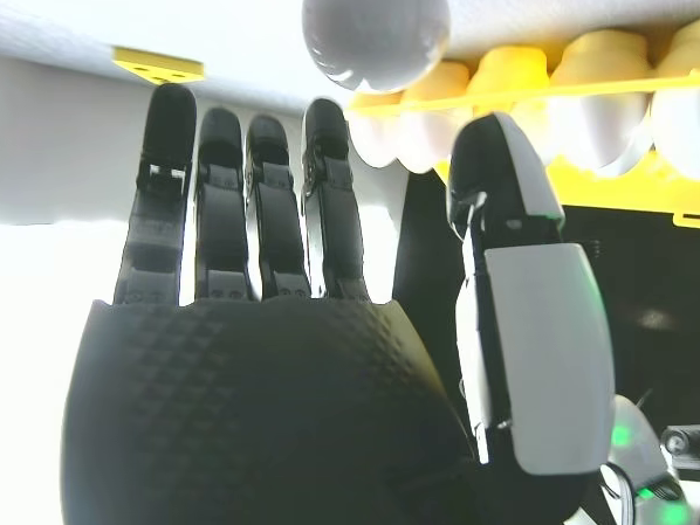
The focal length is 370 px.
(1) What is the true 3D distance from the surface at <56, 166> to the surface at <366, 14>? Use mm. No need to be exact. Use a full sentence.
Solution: The distance from the surface at <56, 166> to the surface at <366, 14> is 288mm.
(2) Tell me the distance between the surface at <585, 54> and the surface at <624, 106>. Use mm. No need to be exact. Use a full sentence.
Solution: The distance of the surface at <585, 54> from the surface at <624, 106> is about 27mm.
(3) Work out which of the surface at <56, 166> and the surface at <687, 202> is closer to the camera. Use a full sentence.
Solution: Comparing the surface at <56, 166> and the surface at <687, 202>, the smaller distance from the camera belongs to the surface at <687, 202>.
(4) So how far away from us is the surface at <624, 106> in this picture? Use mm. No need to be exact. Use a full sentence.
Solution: The picture puts the surface at <624, 106> at a depth of 144mm.
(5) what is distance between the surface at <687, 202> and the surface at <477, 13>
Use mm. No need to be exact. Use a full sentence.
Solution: From the surface at <687, 202> to the surface at <477, 13> it is 194mm.
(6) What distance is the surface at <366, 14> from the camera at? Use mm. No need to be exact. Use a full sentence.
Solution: The depth at the surface at <366, 14> is 103mm.
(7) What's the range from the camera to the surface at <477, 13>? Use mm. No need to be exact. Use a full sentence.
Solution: The surface at <477, 13> appears at a camera distance of 144mm.
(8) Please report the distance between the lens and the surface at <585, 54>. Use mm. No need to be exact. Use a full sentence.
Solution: The picture puts the surface at <585, 54> at a depth of 145mm.
